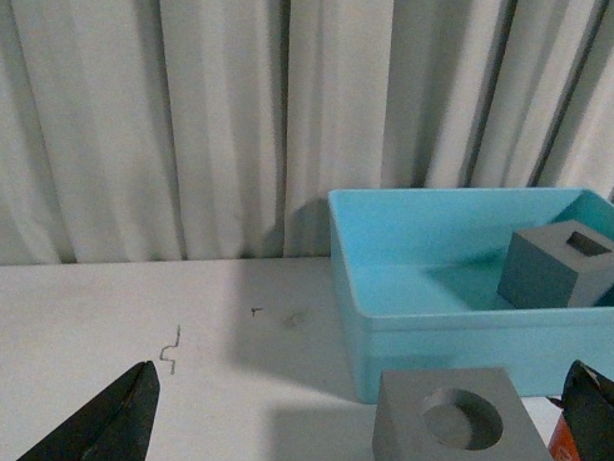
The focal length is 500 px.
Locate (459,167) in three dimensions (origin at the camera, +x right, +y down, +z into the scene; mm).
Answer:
(182, -75, 604)

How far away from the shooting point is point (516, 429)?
0.305 meters

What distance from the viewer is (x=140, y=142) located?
0.555 meters

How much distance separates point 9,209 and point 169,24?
0.284 meters

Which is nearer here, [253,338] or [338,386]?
[338,386]

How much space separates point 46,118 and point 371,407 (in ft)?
1.436

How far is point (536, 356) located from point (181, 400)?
0.306 m

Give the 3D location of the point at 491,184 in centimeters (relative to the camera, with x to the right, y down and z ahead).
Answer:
(22.4, -5.5, 61.0)

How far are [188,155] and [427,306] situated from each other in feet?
1.032

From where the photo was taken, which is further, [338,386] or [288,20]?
[288,20]

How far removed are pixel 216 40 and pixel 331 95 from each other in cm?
12.6

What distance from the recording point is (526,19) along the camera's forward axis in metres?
0.526

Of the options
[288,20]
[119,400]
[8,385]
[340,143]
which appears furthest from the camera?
[340,143]

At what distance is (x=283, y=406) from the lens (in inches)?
16.80

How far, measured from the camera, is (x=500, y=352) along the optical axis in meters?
0.399

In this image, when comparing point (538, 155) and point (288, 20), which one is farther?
point (538, 155)

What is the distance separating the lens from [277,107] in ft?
1.783

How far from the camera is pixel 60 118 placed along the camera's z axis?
528 millimetres

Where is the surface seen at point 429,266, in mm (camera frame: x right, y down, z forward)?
(154, 46, 631)

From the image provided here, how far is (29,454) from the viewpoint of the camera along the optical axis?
7.0 cm

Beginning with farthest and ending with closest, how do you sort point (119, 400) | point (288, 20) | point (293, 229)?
point (293, 229)
point (288, 20)
point (119, 400)

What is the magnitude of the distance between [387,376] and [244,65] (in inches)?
13.51

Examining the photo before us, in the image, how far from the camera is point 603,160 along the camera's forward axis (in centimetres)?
61.5
